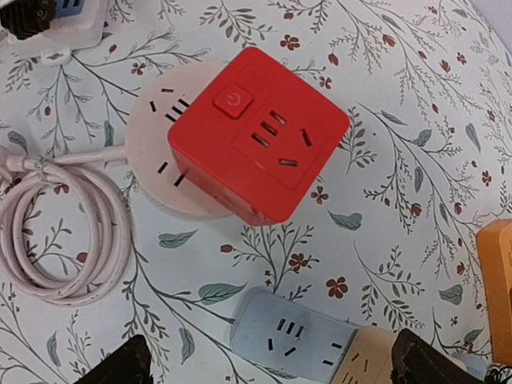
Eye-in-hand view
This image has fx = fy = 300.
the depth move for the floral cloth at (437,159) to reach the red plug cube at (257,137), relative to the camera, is closer
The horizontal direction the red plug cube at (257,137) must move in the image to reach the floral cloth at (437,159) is right.
